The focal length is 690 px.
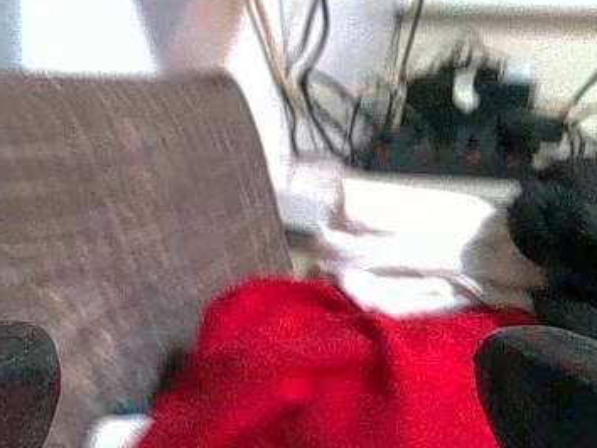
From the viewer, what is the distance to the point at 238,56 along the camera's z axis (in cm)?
69.3

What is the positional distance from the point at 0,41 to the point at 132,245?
159mm

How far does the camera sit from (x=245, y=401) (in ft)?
0.93

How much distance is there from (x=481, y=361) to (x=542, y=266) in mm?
220

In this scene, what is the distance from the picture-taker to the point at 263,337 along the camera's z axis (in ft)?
1.05

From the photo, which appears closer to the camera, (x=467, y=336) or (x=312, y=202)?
(x=467, y=336)

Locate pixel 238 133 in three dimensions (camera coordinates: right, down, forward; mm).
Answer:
(-51, -75, 587)

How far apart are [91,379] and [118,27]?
27.6cm

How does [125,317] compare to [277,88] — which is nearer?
[125,317]

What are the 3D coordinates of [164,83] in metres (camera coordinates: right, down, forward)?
(-0.104, -0.108, 0.533)

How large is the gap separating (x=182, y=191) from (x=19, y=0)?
16.7cm

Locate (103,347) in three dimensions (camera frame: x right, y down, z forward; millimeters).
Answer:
(-117, 74, 399)

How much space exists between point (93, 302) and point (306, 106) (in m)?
0.48

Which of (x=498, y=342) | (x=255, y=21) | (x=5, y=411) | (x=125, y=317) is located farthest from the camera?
(x=255, y=21)

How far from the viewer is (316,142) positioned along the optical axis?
0.85 m

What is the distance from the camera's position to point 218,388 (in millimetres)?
303

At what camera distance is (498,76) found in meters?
0.98

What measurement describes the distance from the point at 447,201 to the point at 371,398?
6.29 inches

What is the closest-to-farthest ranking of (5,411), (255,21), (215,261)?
1. (5,411)
2. (215,261)
3. (255,21)

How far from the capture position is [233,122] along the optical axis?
586 millimetres

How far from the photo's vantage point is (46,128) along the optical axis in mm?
392

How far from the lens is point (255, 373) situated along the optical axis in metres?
0.29

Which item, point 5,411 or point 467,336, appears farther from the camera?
point 467,336
